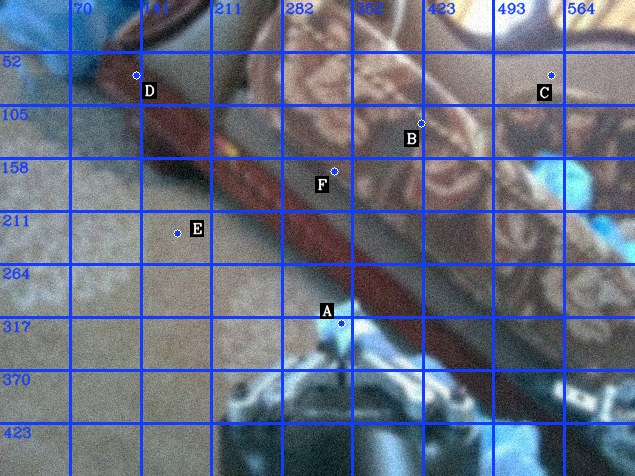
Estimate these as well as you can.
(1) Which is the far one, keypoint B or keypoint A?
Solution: It's keypoint B.
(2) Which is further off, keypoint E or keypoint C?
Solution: My answer is keypoint C.
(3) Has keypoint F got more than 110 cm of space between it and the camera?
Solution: No.
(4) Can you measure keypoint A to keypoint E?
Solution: Around 58.5 cm.
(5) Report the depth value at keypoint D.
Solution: Roughly 68.6 cm.
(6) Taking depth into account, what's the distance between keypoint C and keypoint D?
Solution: 156.0 cm
